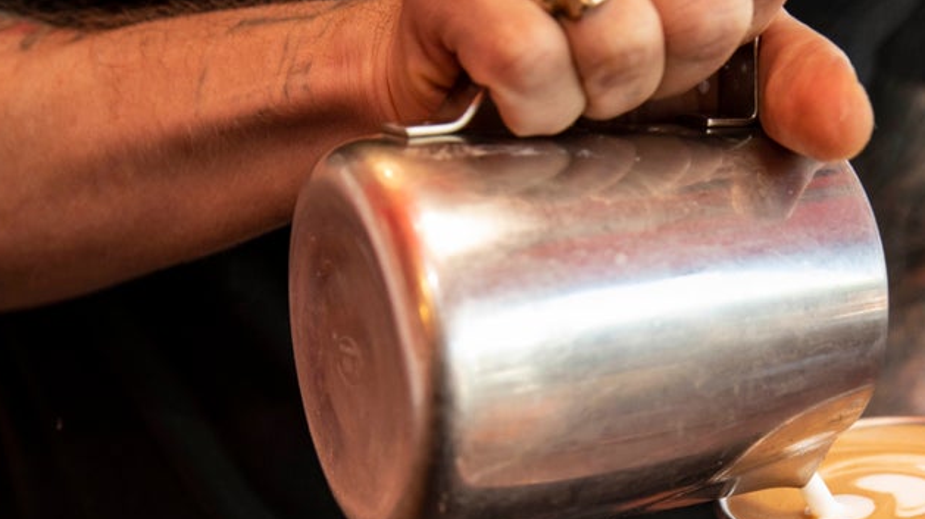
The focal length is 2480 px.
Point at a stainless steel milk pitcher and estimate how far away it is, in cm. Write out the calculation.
Location: (578, 325)
Edges: (296, 359), (883, 285)
Span in the image = sqrt((883 - 296)**2 + (359 - 285)**2) = 592 px
Physical span ~ 13.1 cm
Distance = focal length * physical span / span in the image = 2480 * 13.1 / 592 = 54.9 cm
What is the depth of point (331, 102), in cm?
60.1
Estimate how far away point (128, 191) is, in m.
0.651
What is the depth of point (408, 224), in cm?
52.7
